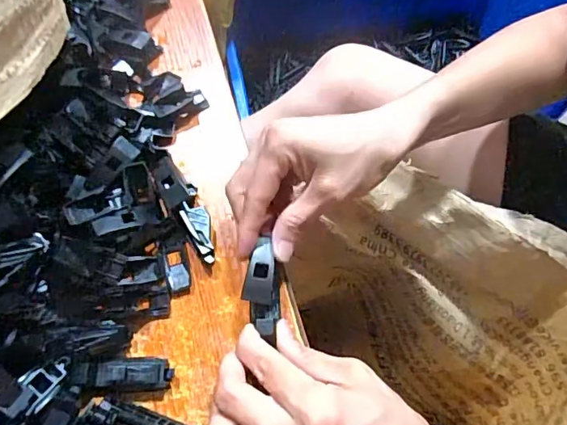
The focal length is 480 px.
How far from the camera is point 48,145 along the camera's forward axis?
29.0 centimetres

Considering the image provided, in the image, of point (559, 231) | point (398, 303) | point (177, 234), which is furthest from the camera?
point (398, 303)

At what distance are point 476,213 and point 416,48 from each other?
0.76 m

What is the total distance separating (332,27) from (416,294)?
28.68 inches

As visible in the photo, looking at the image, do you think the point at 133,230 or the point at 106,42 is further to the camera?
the point at 106,42

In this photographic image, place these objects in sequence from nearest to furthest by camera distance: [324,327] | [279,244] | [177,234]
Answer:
[279,244] → [177,234] → [324,327]

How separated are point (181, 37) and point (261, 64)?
0.61 metres

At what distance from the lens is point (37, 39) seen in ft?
0.88

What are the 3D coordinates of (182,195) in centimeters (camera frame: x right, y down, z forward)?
(-6.7, -1.2, 31.3)

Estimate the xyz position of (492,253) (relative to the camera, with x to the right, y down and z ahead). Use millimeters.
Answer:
(175, 34, 404)

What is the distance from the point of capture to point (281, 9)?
92.4 cm

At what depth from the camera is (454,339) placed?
1.482 feet

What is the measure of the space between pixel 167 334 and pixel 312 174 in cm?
13.6

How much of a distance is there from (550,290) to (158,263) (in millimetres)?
349

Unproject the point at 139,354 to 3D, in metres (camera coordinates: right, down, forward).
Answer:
(-0.089, 0.087, 0.299)

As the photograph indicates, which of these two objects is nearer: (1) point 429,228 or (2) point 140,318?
(2) point 140,318

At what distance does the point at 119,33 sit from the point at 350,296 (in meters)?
0.37

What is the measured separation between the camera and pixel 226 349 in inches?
11.78

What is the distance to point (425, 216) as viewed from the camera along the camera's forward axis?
0.39 metres

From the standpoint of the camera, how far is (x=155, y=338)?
0.30m

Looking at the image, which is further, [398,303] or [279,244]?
[398,303]

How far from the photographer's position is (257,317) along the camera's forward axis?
28.9 centimetres

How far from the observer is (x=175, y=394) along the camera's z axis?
0.952ft
